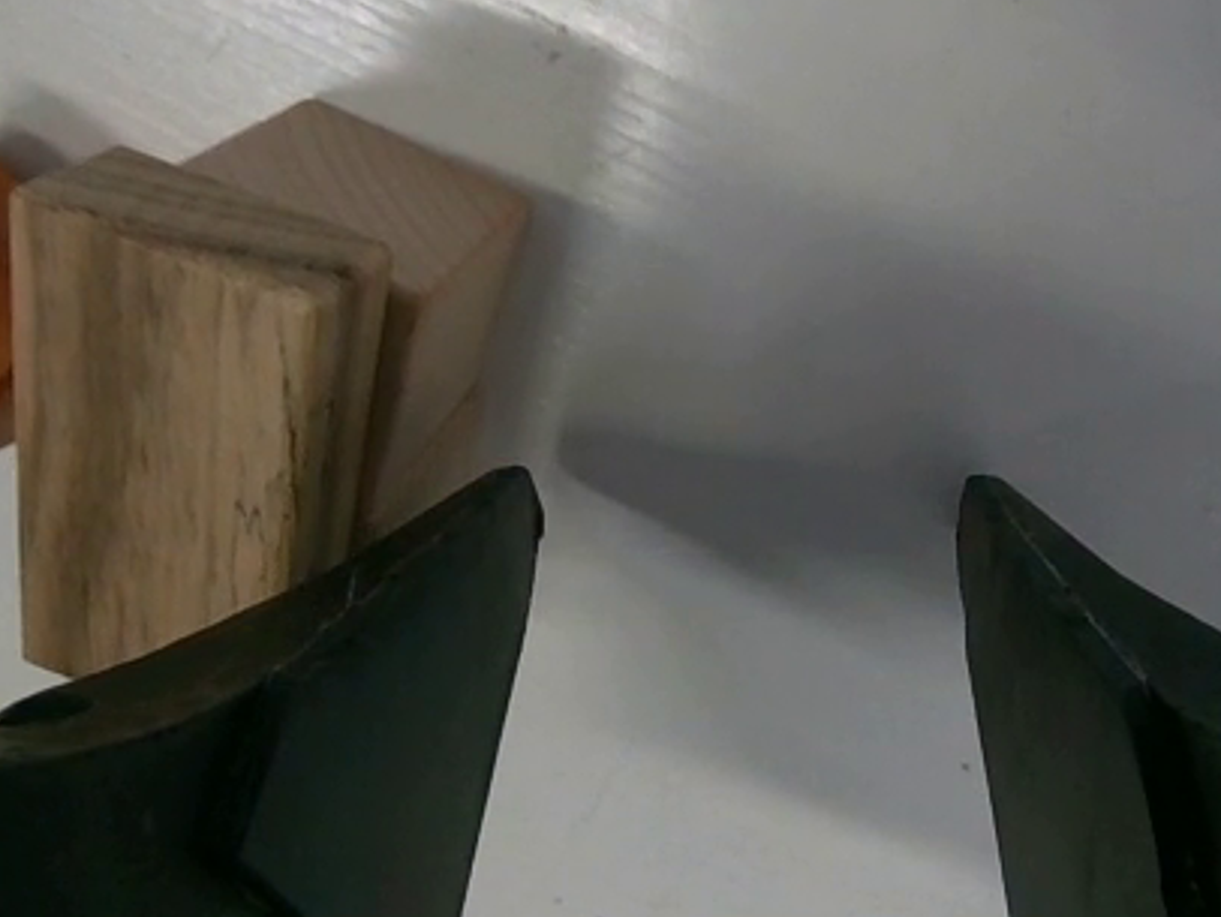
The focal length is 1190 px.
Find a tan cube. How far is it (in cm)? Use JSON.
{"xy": [416, 226], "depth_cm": 12.5}
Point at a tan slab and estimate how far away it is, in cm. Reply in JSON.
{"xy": [193, 407], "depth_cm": 10.9}
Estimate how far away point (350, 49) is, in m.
0.137
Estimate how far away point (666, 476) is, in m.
0.156
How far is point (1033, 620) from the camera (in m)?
0.102
